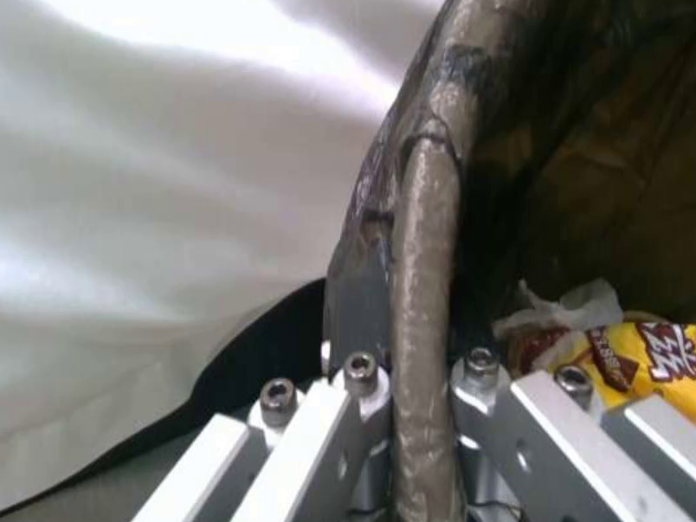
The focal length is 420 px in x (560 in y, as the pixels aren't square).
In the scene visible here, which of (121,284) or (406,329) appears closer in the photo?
(406,329)

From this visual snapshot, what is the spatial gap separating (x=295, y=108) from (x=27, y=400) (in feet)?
0.599

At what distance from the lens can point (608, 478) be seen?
68 mm

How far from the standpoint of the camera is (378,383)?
0.330ft

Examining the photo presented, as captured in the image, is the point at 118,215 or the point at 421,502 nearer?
the point at 421,502

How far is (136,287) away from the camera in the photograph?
21.5 centimetres

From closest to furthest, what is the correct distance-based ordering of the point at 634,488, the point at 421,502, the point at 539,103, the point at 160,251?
the point at 634,488 < the point at 421,502 < the point at 539,103 < the point at 160,251

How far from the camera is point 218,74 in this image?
0.603ft

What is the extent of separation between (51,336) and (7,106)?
0.287 feet

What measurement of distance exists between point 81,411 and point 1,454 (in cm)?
4.2

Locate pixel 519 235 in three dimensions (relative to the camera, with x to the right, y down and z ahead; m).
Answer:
(0.087, -0.010, 0.210)

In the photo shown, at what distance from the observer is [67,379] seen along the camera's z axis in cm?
23.1

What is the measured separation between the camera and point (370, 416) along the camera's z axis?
0.314 ft

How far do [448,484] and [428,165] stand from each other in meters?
0.054

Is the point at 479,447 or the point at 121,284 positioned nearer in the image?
the point at 479,447

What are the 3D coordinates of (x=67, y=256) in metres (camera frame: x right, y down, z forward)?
(-0.129, -0.002, 0.196)

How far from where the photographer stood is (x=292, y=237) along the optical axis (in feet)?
0.756

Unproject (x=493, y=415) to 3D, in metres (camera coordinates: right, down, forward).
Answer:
(0.032, 0.025, 0.092)

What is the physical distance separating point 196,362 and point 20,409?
0.308ft

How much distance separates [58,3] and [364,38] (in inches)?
4.84

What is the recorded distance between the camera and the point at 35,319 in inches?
8.00

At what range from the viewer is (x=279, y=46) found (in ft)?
0.618

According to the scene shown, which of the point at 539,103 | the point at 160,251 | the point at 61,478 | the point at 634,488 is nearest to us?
the point at 634,488
